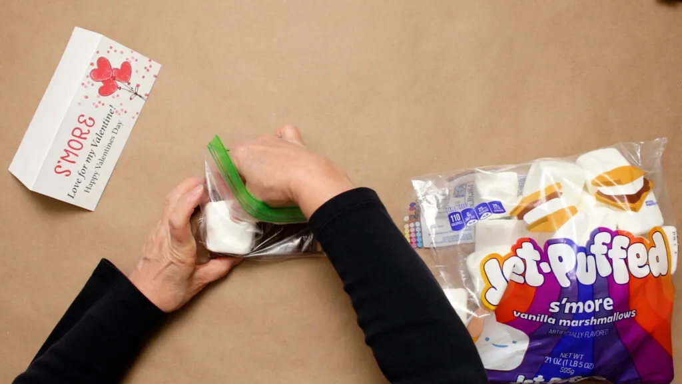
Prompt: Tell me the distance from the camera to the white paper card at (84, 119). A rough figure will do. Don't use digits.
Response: Twenty-six inches.

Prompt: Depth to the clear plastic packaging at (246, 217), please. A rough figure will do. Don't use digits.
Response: Twenty-four inches.

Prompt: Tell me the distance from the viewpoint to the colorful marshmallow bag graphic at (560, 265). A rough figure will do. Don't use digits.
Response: Twenty-two inches.

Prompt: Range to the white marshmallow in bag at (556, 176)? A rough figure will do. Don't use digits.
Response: Twenty-three inches.

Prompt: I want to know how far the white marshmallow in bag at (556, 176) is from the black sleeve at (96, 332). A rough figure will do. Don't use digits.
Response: Seventeen inches.

